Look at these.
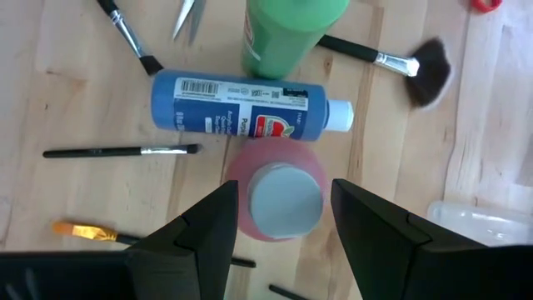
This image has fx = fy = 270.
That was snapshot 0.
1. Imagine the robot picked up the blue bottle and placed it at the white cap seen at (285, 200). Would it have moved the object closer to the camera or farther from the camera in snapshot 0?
closer
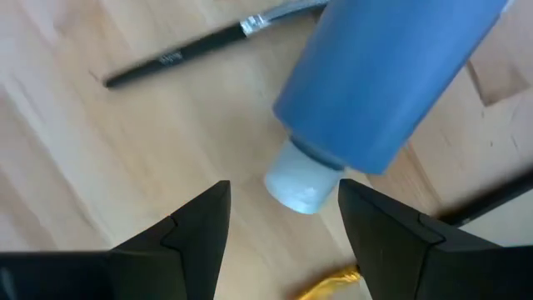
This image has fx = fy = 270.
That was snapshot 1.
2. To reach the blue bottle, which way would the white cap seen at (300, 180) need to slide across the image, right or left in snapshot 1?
right
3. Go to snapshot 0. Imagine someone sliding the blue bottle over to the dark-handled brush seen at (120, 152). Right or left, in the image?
left
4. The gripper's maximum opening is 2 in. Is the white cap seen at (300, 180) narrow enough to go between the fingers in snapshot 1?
Yes.
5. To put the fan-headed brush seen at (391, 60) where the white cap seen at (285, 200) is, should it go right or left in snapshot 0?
left
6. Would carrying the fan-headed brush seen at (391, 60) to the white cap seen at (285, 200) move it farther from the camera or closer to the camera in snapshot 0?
closer
